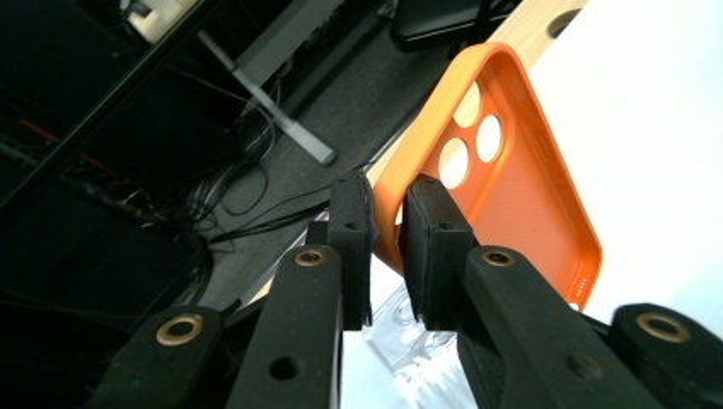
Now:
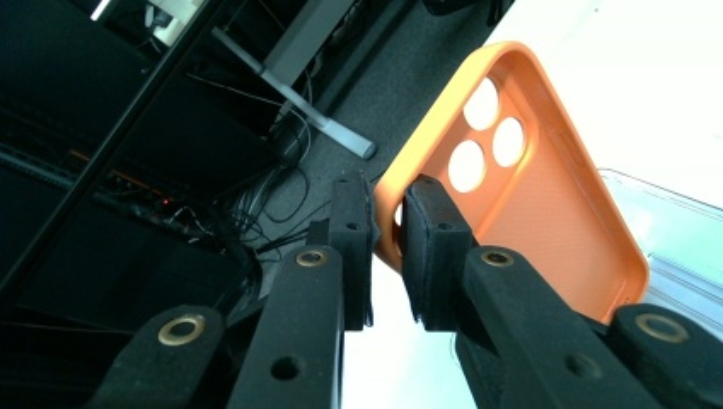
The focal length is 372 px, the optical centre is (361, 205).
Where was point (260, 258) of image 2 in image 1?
[212, 248]
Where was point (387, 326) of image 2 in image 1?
hidden
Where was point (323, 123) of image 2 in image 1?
[287, 125]
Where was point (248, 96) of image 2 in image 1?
[216, 89]
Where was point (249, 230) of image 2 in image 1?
[204, 220]
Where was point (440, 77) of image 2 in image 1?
[401, 99]
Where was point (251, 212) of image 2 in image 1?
[207, 202]
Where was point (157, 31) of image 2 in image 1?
[133, 18]
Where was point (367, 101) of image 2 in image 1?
[332, 110]
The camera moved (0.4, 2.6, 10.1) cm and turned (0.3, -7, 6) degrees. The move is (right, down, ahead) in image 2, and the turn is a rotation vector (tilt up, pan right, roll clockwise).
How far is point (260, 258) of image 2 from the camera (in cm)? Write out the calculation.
In image 1: (212, 248)
Lens distortion: small
With the camera's turn undone = (212, 248) rotated by (-0.3, 7, -6) degrees = (267, 261)
Parallax in x = 267 - 260 = 7 px, too small to triangulate
Depth by eye: about 156.1 cm
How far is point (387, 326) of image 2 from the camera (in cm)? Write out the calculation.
In image 1: hidden, so can't triangulate
Depth by eye: about 26.7 cm
